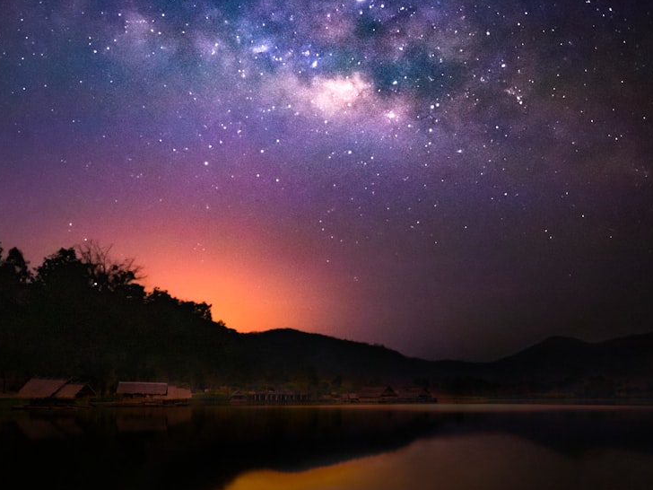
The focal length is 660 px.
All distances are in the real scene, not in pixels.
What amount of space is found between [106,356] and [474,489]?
63.6 meters

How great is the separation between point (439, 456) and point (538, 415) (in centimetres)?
4487

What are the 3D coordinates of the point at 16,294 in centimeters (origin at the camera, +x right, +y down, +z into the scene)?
(-3572, 580, 7423)

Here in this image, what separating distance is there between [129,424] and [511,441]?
76.7 feet

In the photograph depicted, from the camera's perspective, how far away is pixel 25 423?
40.7 m

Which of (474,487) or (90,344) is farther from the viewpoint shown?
(90,344)

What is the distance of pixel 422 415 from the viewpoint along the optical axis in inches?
2650

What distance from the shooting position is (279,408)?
7560 centimetres

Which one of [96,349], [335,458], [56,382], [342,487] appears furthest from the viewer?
[96,349]

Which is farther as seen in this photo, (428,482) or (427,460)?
(427,460)

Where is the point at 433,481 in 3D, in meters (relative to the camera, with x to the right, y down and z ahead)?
(3.60, 8.01, 22.94)

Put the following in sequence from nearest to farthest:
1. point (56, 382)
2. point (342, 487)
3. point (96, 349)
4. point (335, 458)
point (342, 487) → point (335, 458) → point (56, 382) → point (96, 349)

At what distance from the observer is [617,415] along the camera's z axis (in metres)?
69.7

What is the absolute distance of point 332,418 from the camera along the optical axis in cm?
5788

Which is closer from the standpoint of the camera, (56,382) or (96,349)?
(56,382)

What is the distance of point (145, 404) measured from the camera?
71.8 meters

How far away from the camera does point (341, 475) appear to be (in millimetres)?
23484

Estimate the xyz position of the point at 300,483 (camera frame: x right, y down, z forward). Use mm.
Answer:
(-847, 7706, 21578)

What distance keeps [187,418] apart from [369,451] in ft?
78.4

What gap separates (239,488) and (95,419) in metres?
30.9

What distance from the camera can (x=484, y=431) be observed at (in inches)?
1788

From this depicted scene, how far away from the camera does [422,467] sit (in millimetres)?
26521

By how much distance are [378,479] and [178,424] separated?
78.3ft
